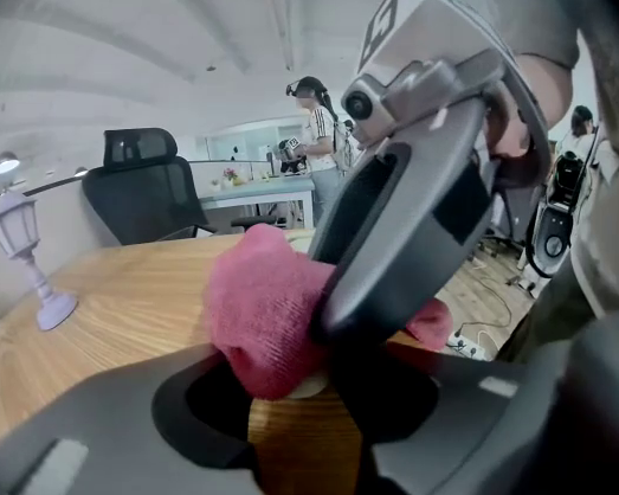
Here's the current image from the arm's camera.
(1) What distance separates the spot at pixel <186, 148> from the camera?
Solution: Roughly 4031 millimeters.
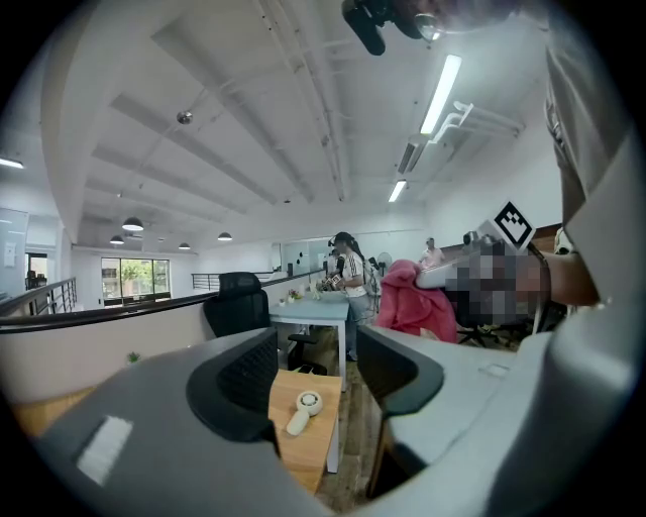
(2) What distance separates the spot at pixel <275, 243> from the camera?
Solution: Roughly 5707 millimeters.
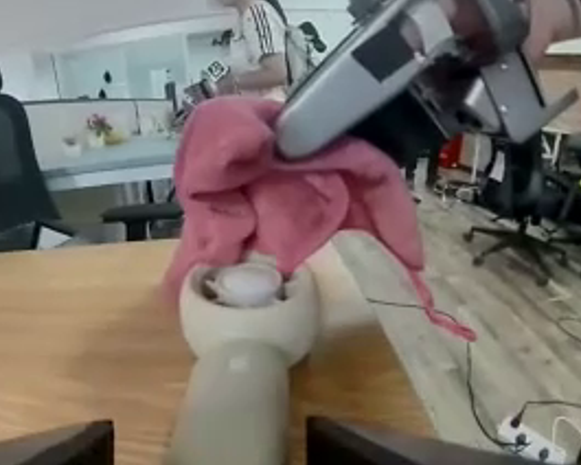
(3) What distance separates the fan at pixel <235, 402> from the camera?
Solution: Roughly 109 millimeters.
